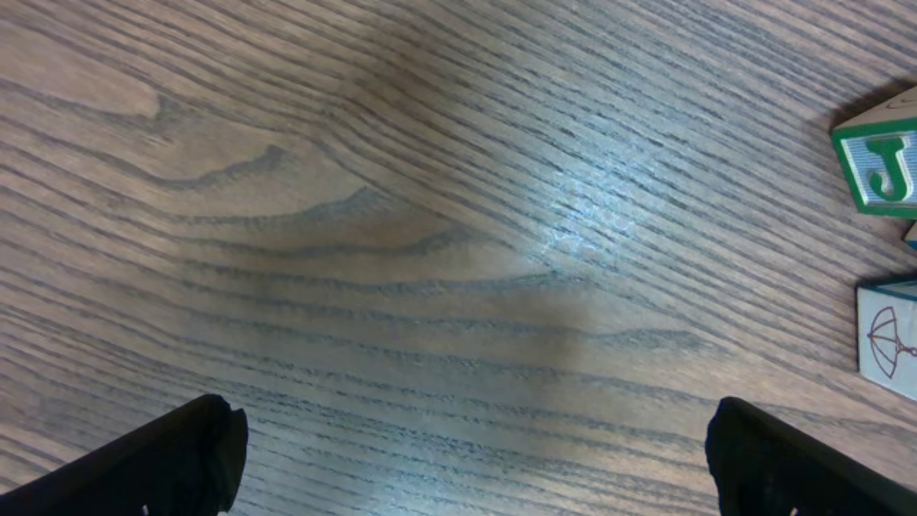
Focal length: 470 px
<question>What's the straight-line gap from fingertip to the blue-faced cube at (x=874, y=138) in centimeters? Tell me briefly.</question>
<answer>13.6 cm, roughly.</answer>
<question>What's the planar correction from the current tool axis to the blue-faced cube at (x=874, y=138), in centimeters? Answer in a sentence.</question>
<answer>The gripper should go 11.5 cm right and 4.6 cm up.</answer>
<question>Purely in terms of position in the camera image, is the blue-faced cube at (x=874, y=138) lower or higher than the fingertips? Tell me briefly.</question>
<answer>The blue-faced cube at (x=874, y=138) is higher in the camera image.</answer>
